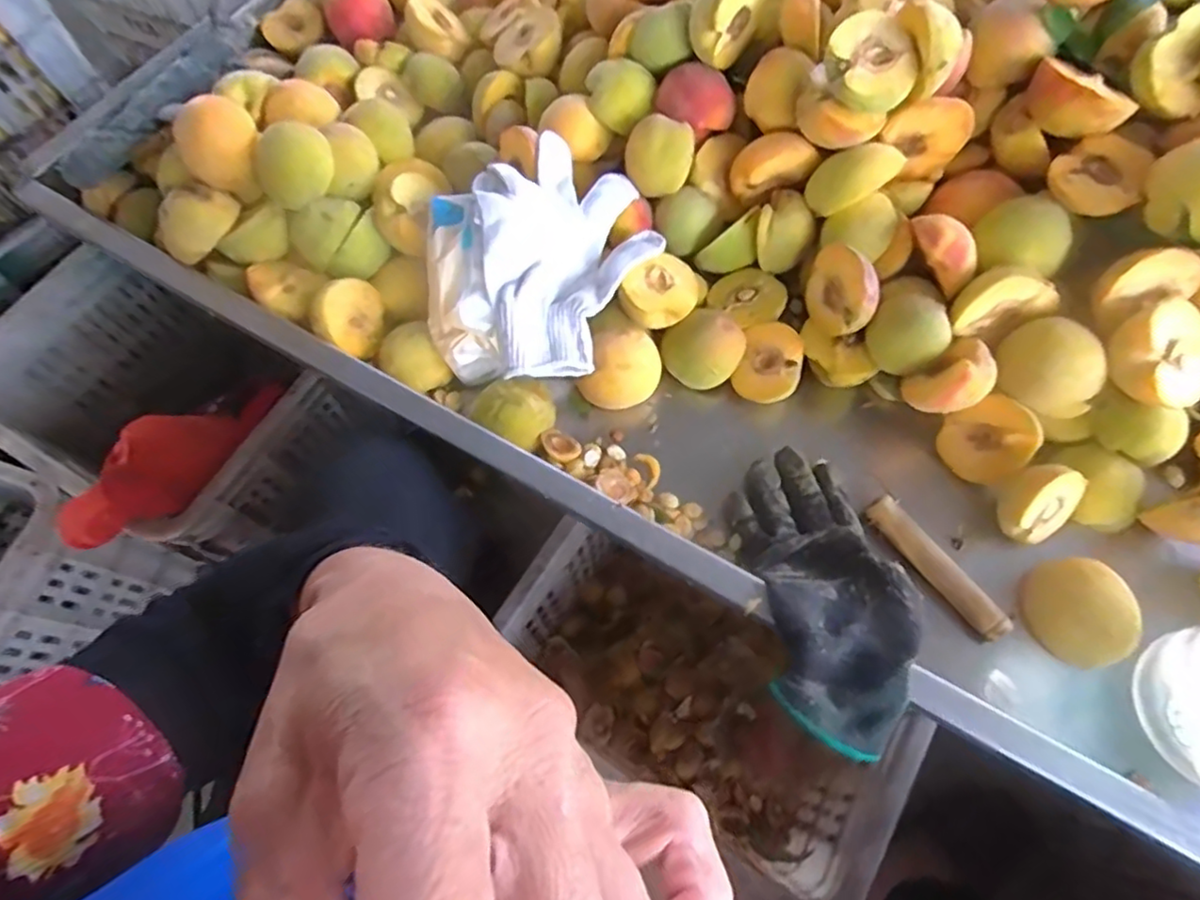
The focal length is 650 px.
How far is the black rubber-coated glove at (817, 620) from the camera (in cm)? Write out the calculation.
Endpoints: (788, 447), (863, 762)
True size ≈ 20.7 cm
Size in pixels = √((863 - 788)² + (762 - 447)²) = 324 px
Depth = focal length · true size / size in pixels = 650 · 20.7 / 324 = 41.5 cm
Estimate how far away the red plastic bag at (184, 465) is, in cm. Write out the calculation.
Endpoints: (63, 542), (283, 388)
True size ≈ 26.9 cm
Size in pixels = √((283 - 63)² + (542 - 388)²) = 269 px
Depth = focal length · true size / size in pixels = 650 · 26.9 / 269 = 65.0 cm
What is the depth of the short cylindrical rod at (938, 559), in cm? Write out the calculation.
Endpoints: (873, 502), (1003, 635)
True size ≈ 12.5 cm
Size in pixels = √((1003 - 873)² + (635 - 502)²) = 186 px
Depth = focal length · true size / size in pixels = 650 · 12.5 / 186 = 43.7 cm
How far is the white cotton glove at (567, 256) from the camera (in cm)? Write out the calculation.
Endpoints: (546, 129), (546, 378)
True size ≈ 18.6 cm
Size in pixels = 378 - 129 = 249 px
Depth = focal length · true size / size in pixels = 650 · 18.6 / 249 = 48.6 cm
